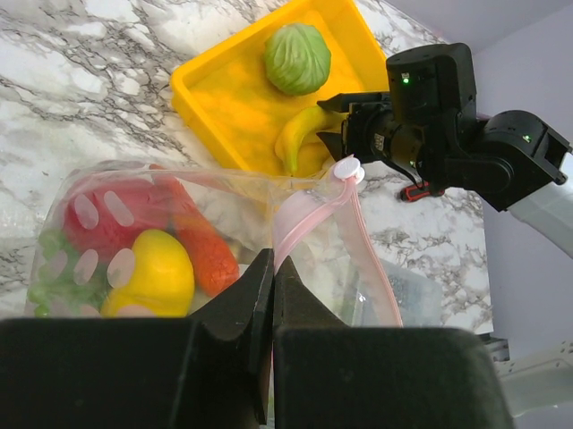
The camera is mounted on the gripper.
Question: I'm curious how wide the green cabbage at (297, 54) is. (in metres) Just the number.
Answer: 0.095

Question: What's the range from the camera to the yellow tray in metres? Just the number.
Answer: 0.485

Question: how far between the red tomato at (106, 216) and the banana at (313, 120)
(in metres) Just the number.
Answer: 0.301

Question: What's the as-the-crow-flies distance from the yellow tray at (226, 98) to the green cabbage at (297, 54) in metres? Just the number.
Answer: 0.114

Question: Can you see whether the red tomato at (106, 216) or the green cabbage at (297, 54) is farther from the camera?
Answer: green cabbage

